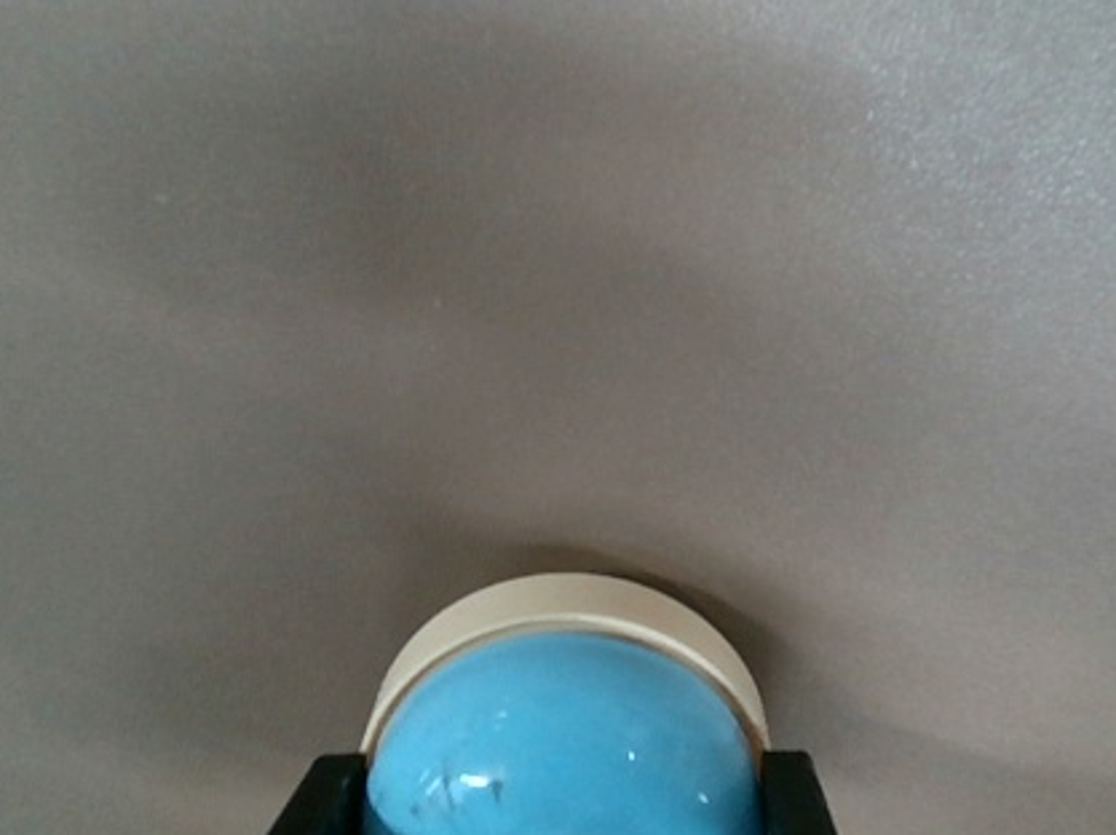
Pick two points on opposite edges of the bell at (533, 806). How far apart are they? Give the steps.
Real size ≈ 5.2 cm
Edge pixels: (365, 806), (758, 806)
Size in pixels = 758 - 365 = 393 px
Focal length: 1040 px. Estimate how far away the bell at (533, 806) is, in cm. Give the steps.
Depth = focal length · real size / size in pixels = 1040 · 5.2 / 393 = 13.8 cm
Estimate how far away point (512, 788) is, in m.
0.13
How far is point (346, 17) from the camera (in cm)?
14.3
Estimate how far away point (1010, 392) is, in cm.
15.2
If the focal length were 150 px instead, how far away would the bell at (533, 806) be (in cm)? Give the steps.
Depth = focal length · real size / size in pixels = 150 · 5.2 / 393 = 2.0 cm
